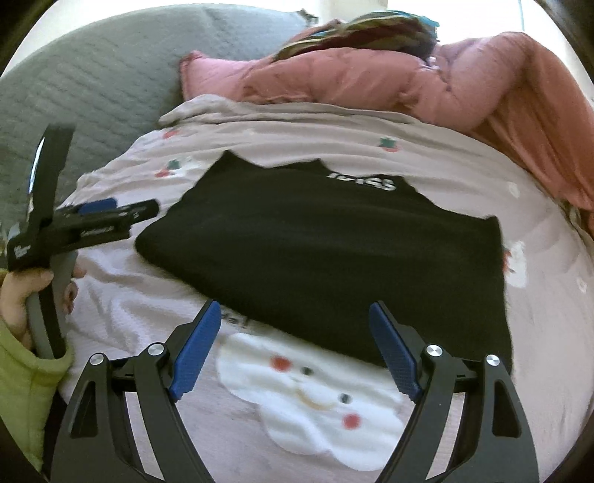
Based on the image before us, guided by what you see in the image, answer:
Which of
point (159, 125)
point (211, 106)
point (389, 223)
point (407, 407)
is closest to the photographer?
point (407, 407)

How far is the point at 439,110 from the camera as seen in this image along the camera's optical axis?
362 mm

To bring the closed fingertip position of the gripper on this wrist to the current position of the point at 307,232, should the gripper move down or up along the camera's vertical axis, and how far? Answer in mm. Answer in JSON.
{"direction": "up", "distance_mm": 49}

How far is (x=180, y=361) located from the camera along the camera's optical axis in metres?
0.065

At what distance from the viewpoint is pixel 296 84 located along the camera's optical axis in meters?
0.468

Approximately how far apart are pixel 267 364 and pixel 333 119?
1.696 feet

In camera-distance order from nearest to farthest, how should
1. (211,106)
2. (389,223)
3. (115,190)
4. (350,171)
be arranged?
(389,223) < (350,171) < (115,190) < (211,106)

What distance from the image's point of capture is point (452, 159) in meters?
0.359

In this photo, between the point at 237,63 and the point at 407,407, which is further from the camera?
the point at 237,63

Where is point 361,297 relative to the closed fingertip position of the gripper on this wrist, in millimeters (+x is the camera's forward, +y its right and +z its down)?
(44, 51, 6)

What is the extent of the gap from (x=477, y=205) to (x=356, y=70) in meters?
0.411

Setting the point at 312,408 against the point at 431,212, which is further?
the point at 431,212

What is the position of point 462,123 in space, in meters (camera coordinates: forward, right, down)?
(0.356, 0.378, -0.273)

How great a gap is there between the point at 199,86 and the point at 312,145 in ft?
1.851

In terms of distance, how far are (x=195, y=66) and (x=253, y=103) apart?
1.281ft

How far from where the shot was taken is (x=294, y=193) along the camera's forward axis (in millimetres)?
284

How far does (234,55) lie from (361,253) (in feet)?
3.689

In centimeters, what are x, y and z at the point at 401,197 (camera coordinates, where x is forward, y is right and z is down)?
(27.8, 14.3, -6.4)

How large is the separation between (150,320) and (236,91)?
69.7 centimetres

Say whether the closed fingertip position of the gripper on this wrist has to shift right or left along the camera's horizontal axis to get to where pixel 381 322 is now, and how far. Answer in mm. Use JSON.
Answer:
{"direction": "right", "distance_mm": 39}

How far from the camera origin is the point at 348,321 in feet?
0.534

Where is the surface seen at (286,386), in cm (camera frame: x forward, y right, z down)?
(13.9, -0.6, 10.0)

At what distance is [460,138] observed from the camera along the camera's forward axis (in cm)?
36.8

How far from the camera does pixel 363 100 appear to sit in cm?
44.7

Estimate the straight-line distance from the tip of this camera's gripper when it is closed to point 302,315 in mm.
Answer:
48

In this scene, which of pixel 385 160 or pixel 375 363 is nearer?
pixel 375 363

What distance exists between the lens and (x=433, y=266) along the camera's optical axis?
196mm
